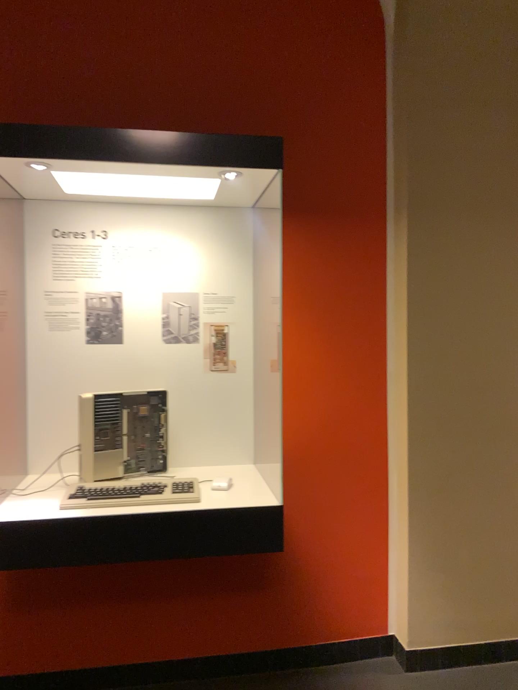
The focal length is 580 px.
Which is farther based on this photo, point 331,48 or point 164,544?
point 331,48

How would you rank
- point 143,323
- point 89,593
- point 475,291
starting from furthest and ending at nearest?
point 475,291, point 89,593, point 143,323

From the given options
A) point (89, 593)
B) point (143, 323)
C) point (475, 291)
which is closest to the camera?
point (143, 323)

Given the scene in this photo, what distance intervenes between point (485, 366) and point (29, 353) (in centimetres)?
184

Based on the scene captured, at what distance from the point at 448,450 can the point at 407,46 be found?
175 centimetres

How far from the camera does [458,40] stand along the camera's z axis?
2453mm

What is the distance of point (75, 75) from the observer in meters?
2.30

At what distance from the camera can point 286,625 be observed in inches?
97.6

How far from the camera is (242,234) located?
184cm

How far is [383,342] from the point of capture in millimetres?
2541

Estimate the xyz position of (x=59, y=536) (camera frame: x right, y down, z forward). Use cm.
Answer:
(-59, 59, 172)

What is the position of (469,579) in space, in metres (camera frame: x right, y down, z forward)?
(0.91, 1.05, 2.49)

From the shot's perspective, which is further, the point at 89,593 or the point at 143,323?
the point at 89,593

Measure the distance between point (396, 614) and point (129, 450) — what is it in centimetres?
151

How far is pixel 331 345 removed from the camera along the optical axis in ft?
8.21

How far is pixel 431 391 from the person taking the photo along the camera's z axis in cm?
245

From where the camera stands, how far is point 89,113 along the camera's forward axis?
7.59ft

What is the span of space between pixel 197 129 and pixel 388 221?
911mm

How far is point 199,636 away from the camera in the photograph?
2420 mm

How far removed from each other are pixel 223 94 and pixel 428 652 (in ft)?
8.33

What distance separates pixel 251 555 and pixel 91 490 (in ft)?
2.49

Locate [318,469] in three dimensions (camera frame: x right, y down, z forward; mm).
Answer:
(261, 569, 2490)

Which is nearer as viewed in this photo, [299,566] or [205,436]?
[205,436]
